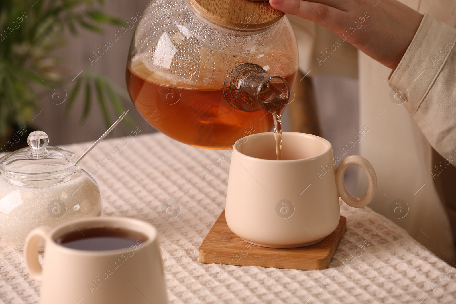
**distance from the beige ceramic cup at 288,189 to the cup handle at 34,252?**
0.191 metres

**From where the camera sits, does the wooden square coaster lie nearer than the cup handle at 34,252? (Y/N)**
N

**From the camera, how far is the metal spoon?**
0.589 metres

**How far is the beige ceramic cup at 288,189 from me, looking through this camera?**
0.522 metres

